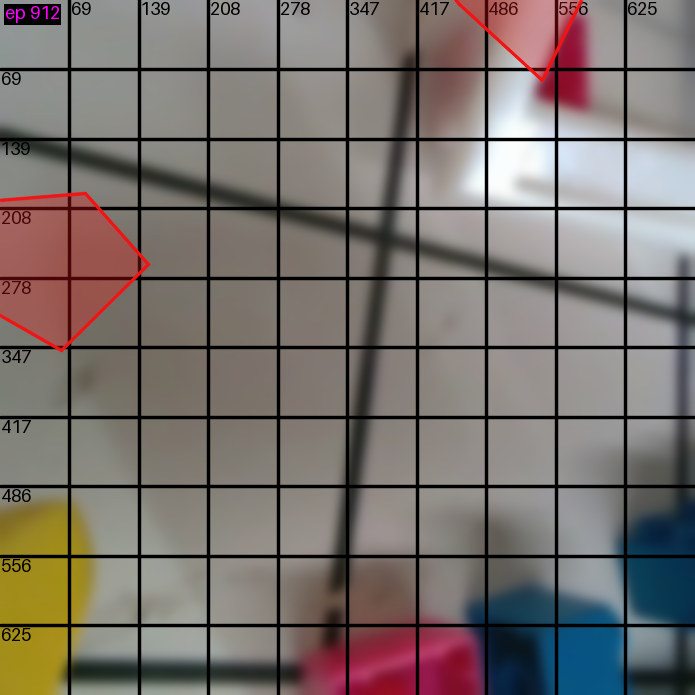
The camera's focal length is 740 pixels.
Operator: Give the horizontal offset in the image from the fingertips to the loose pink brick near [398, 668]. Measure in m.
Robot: About 0.009 metres to the left, I think.
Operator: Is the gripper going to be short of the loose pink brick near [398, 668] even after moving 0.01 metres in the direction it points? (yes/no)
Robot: yes
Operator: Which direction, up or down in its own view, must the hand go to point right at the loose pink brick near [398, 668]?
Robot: Down, in its own frame.
